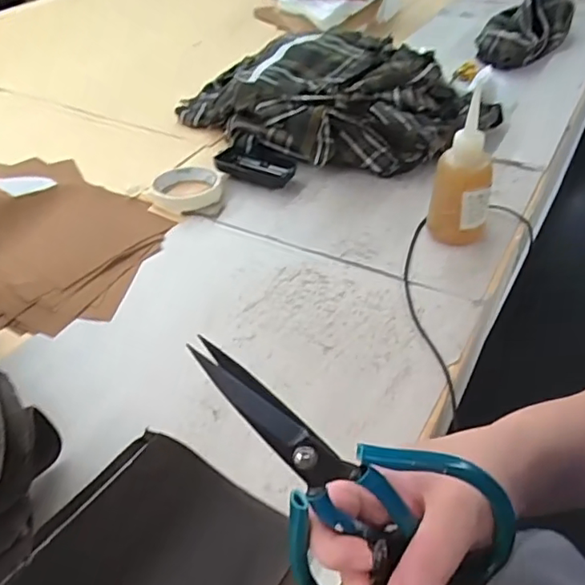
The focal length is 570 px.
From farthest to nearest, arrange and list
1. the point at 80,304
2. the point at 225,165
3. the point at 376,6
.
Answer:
the point at 376,6
the point at 225,165
the point at 80,304

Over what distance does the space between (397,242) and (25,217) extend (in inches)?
16.80

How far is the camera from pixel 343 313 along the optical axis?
0.567 m

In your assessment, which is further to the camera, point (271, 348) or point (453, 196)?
point (453, 196)

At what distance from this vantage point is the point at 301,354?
52.4cm

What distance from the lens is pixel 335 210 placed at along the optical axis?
2.270ft

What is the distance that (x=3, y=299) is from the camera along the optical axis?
1.903ft

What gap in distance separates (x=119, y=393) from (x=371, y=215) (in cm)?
35.8

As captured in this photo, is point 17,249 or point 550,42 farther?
point 550,42

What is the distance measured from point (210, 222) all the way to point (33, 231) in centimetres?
19.9

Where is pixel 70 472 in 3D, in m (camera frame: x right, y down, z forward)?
(-0.180, 0.146, 0.466)

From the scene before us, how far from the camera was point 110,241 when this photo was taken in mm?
697

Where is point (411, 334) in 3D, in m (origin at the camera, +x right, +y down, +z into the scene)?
(0.112, 0.040, 0.539)

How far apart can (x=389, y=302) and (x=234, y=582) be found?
31.1cm

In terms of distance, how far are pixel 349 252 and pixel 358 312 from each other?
9.8cm

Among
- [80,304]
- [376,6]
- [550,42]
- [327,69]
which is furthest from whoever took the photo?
[376,6]

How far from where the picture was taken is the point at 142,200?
728 mm

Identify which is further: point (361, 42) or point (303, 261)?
point (361, 42)

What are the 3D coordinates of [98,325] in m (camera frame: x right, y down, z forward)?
(-0.189, 0.033, 0.561)

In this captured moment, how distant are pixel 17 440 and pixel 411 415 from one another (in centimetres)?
30.0

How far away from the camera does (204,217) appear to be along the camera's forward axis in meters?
0.694

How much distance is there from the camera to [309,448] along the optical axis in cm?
24.3

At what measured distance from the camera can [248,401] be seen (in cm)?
23.8
